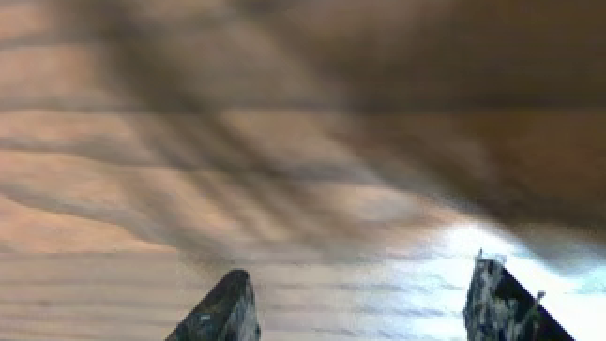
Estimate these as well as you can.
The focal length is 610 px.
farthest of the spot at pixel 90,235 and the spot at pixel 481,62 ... the spot at pixel 90,235
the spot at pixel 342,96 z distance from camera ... 11.9 cm
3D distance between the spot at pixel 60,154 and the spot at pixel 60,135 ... 0.5 cm
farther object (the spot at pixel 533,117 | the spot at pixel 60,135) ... the spot at pixel 60,135
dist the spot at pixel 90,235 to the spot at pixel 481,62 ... 11.9 cm
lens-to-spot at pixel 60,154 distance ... 17.1 cm
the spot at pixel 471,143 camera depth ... 10.8 cm
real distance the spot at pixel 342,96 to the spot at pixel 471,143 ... 2.7 cm
